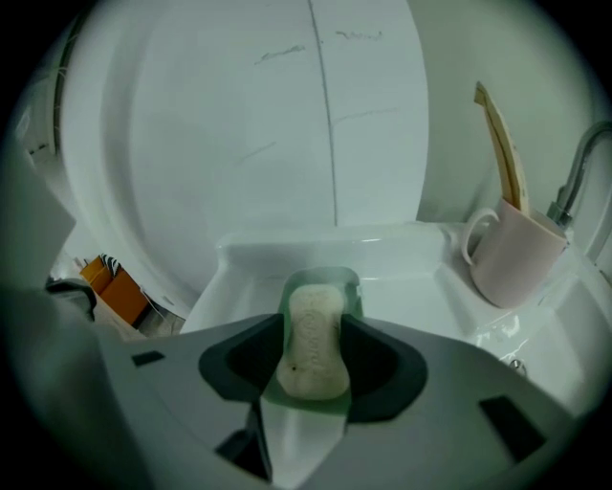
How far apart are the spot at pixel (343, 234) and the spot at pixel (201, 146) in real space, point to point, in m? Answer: Close to 0.201 m.
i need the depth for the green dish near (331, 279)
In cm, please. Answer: It's roughly 13.9 cm from the lens.
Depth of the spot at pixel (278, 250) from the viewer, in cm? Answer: Estimated at 16.4 cm.
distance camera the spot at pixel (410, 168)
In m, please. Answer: The camera is 0.114 m from the spot at pixel (410, 168).
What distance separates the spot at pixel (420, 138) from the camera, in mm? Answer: 95 mm from the camera.
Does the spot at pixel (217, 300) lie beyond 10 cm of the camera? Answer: Yes.
